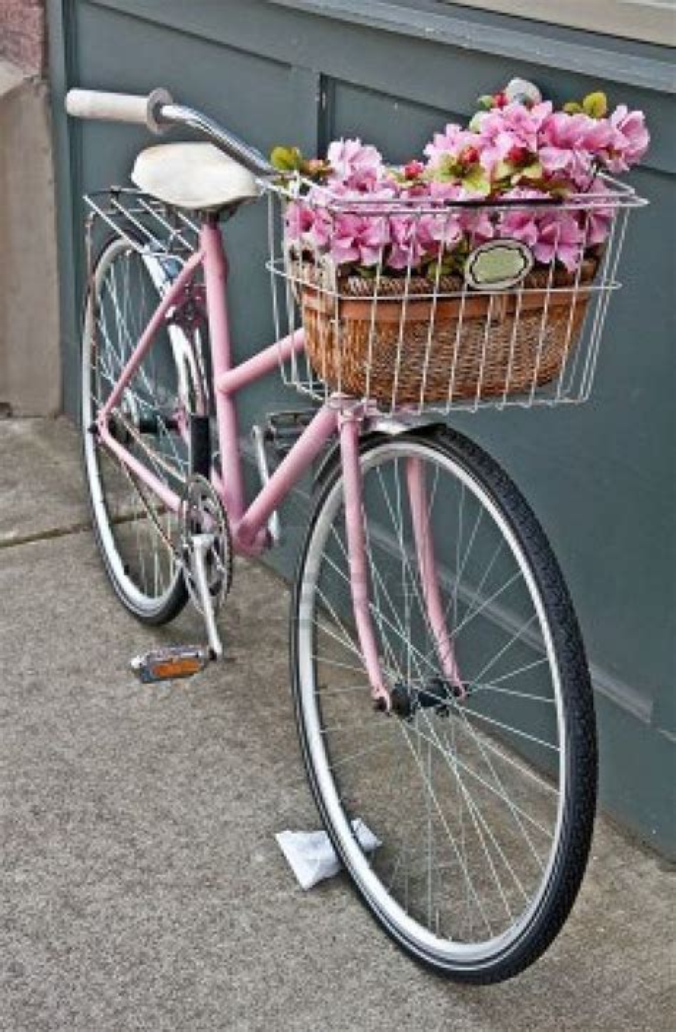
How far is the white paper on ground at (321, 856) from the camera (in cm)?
308.4
